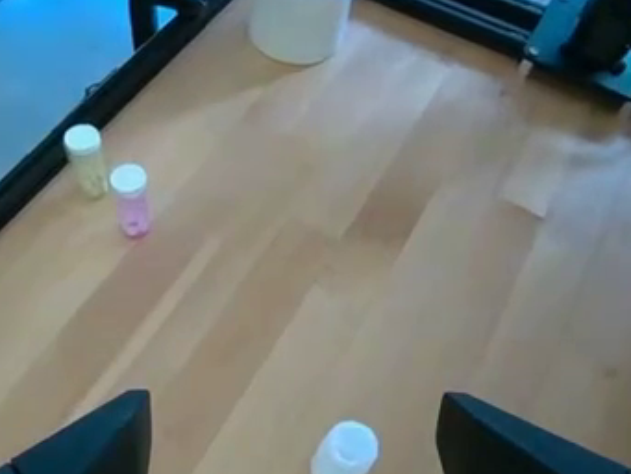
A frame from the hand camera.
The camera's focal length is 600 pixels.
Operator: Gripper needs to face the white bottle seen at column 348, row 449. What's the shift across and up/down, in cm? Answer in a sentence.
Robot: Depth aside, aligning with the white bottle seen at column 348, row 449 needs a move of 5.3 cm to the right and 13.6 cm down.
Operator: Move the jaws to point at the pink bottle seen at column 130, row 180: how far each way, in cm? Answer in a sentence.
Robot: Relative to where the gripper currently aims, the pink bottle seen at column 130, row 180 lies 9.3 cm to the left and 0.3 cm up.
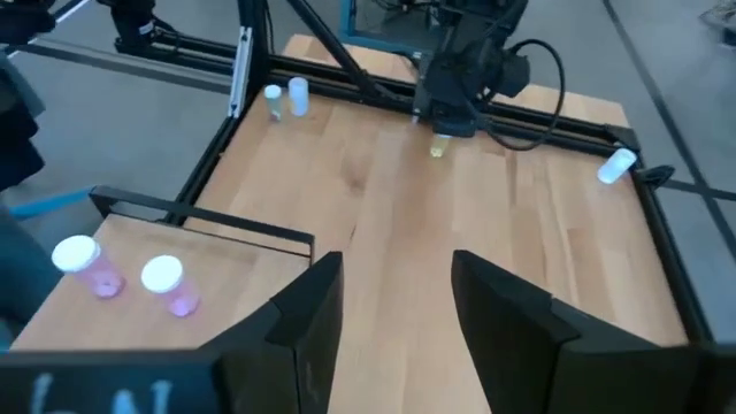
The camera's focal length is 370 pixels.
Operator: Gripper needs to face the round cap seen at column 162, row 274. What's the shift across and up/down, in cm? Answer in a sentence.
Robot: Depth aside, aligning with the round cap seen at column 162, row 274 needs a move of 15.6 cm to the left and 8.4 cm down.
